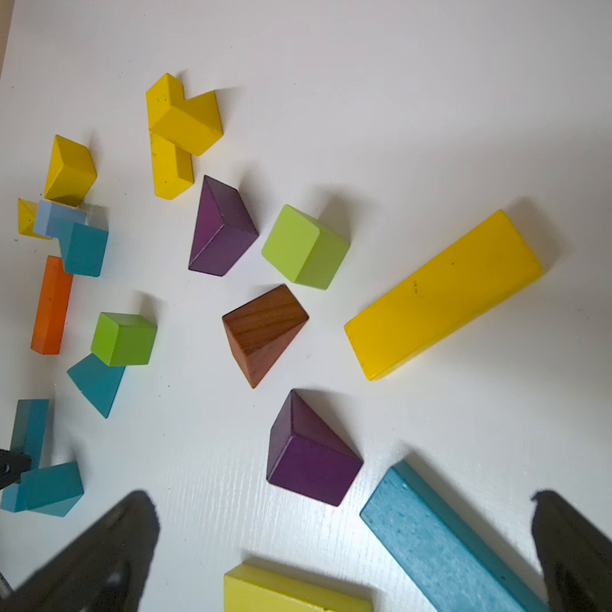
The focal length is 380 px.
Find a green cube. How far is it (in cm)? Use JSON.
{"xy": [304, 250], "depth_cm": 19.2}
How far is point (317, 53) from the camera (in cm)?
24.0
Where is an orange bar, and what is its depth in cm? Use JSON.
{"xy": [58, 280], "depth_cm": 36.1}
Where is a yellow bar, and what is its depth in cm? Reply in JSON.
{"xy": [485, 266], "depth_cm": 16.1}
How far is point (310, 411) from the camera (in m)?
0.21
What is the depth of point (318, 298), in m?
0.22
